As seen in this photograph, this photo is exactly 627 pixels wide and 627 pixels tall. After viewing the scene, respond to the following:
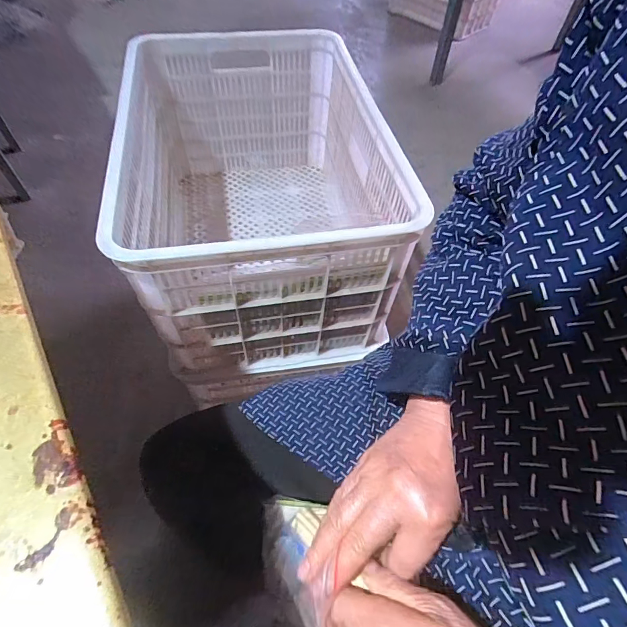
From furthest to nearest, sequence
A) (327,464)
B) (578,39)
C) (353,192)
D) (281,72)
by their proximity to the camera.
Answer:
(281,72)
(353,192)
(327,464)
(578,39)

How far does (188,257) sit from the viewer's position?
46.0 cm

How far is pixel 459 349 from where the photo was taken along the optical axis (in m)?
0.282

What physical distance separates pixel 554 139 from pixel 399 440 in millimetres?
208

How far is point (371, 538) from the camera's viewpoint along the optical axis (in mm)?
249

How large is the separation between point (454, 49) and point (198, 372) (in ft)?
7.133

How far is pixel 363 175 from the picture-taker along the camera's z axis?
2.349ft

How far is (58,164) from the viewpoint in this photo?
152.6 cm

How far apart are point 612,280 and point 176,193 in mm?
952

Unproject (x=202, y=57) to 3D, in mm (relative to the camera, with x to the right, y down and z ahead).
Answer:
(-232, -535, 818)

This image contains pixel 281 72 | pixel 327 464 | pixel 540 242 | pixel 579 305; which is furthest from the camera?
pixel 281 72

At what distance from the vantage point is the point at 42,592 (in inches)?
7.40

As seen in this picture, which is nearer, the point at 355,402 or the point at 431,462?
the point at 431,462

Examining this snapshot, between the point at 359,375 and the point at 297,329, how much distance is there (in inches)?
8.43

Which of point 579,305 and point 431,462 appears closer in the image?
point 579,305

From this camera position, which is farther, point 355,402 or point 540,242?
point 355,402

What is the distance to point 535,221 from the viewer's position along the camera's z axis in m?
0.201

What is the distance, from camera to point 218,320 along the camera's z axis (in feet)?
1.958

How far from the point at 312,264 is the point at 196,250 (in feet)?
0.503

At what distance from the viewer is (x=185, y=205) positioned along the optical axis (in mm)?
941

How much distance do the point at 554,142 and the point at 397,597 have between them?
0.286 meters

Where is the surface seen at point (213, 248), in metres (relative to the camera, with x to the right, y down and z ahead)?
(-0.117, -0.076, 0.459)

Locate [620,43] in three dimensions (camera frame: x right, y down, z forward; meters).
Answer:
(0.137, -0.120, 0.175)
